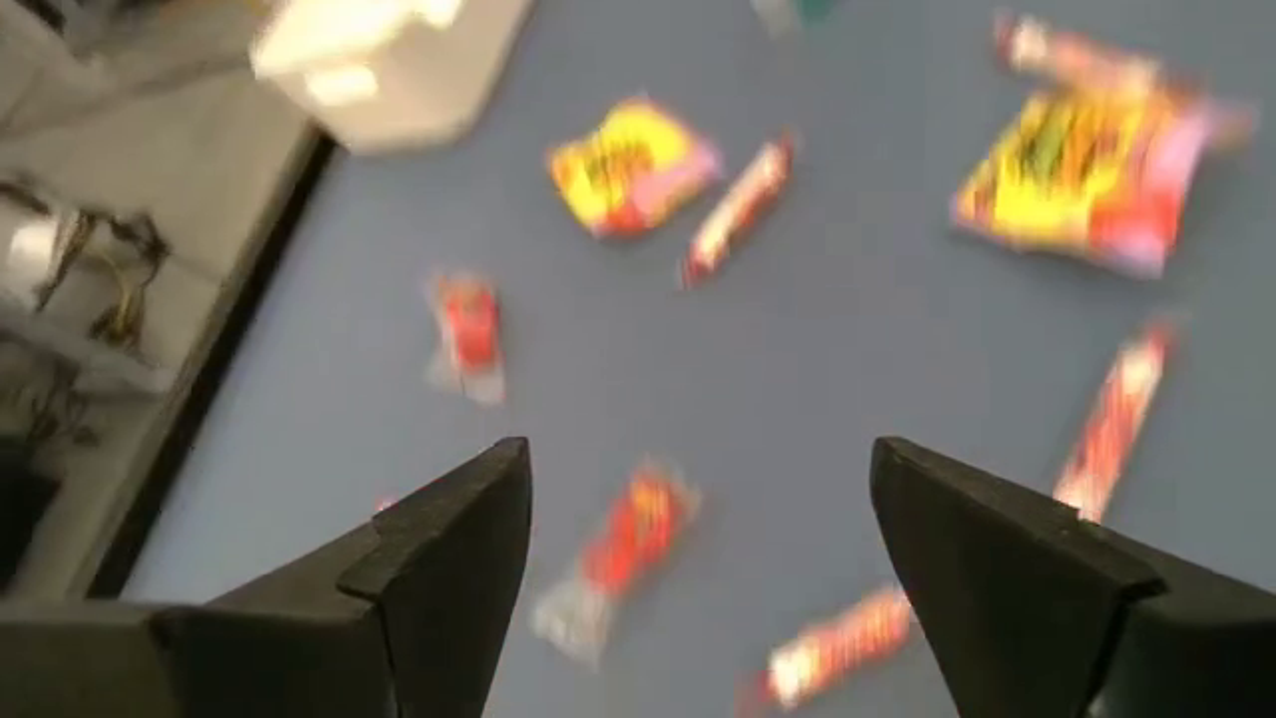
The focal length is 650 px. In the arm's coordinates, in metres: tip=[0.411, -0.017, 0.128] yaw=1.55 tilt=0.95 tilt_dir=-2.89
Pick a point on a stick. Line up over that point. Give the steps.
Stick: pixel (848, 643)
Spot straight below the gripper: (812, 618)
Offset right in the image: about 0.010 m
Offset up in the image: about -0.009 m
Image right, in the arm's axes = (cos(yaw), sin(yaw)) = (cos(1.55), sin(1.55)) = (0.021, 1.000)
Image up, in the arm's axes = (-sin(yaw), cos(yaw)) = (-1.000, 0.021)
Move = offset right * image right + offset up * image up = 0.010 * (0.021, 1.000) + (-0.009) * (-1.000, 0.021) = (0.009, 0.010) m
New position = tip + move = (0.411, -0.017) + (0.009, 0.010) = (0.420, -0.007) m
Length of the move = sqrt(0.009^2 + 0.010^2) = 0.013 m
Lined up to begin with (within 0.02 m)? 0.013 < 0.02, so yes
